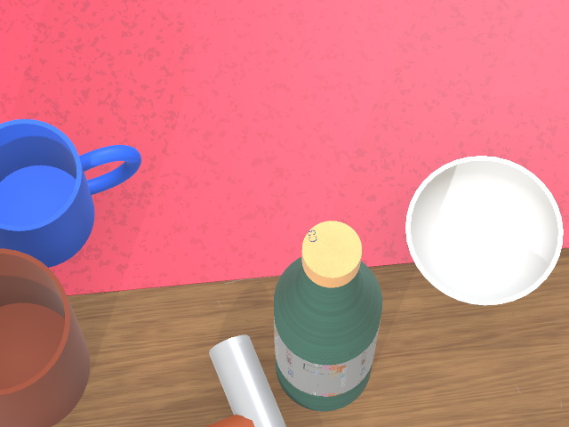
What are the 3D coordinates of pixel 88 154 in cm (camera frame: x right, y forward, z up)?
(-11.9, 106.9, 3.6)

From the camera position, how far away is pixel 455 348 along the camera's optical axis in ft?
3.602

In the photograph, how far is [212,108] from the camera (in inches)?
45.30

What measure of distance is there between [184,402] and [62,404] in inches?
3.06

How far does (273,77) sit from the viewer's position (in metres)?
1.158

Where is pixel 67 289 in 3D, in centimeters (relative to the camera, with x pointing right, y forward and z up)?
(-13.8, 111.0, -4.8)

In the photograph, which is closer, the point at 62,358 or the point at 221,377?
the point at 62,358

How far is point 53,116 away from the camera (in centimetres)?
114.9

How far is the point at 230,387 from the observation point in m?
1.067

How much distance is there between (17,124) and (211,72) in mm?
152

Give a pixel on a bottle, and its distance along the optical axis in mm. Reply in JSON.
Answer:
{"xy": [326, 320], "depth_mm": 930}

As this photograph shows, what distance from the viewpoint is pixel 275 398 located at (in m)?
1.087

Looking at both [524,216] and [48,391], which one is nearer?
[48,391]

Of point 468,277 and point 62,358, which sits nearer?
point 62,358

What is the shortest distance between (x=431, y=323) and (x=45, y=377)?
0.836ft

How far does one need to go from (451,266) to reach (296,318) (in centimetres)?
19.7

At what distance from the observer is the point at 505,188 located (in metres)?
1.118

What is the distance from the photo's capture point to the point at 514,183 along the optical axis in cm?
111.4

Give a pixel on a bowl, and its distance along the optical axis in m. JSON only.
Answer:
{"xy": [484, 230], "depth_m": 1.118}
